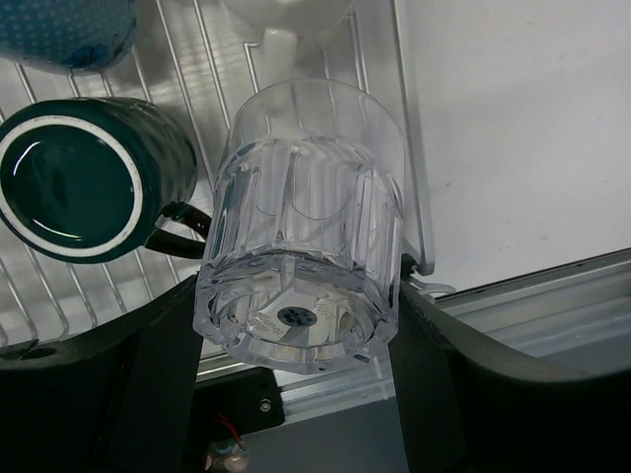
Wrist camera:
What is the depth separation between the dark teal mug at (84, 182) and the surface at (349, 21), the farther of the two (m)? Answer: About 0.107m
Can you tell if the surface at (36, 316) is closer to the camera than the surface at (406, 382)? True or false? Answer: False
the depth at the surface at (245, 256) (m)? Answer: About 0.110m
If you stretched a string from the dark teal mug at (84, 182) straight to the surface at (245, 256), how long would it be (m)? Answer: About 0.123m
Where along the depth axis is the surface at (481, 52), counting from the camera (m)? Answer: About 0.310m
Less than 0.12m between the lens and the surface at (210, 64)? True or false? Answer: False
Tell me how far it is between the surface at (210, 64) and the surface at (36, 316). Use m. Answer: About 0.268m
what is distance between the surface at (26, 197) and the surface at (349, 21)
Use m. Answer: About 0.246m
